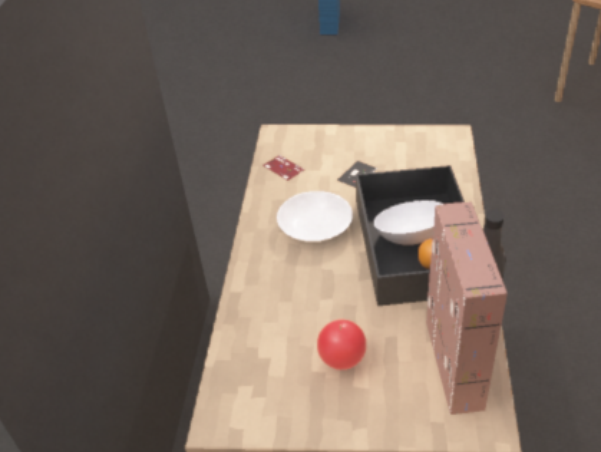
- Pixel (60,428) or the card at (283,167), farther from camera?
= card at (283,167)
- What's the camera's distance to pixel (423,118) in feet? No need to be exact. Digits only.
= 9
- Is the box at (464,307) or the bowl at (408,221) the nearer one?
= box
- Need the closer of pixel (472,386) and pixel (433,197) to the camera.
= pixel (472,386)
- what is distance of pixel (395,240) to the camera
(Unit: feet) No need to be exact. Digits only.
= 4
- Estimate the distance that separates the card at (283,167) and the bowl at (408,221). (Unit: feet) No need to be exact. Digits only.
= 1
